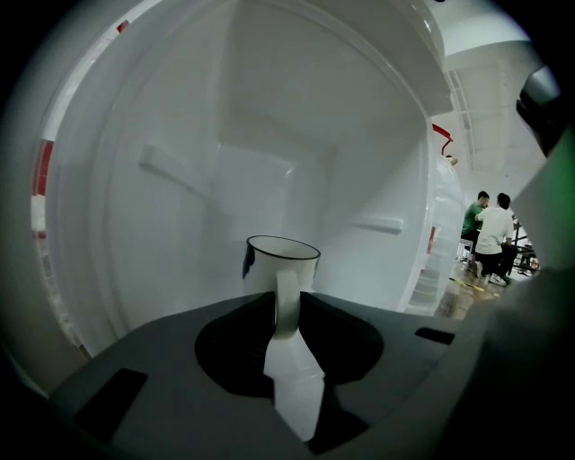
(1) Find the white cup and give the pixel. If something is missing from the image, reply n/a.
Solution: 280,262
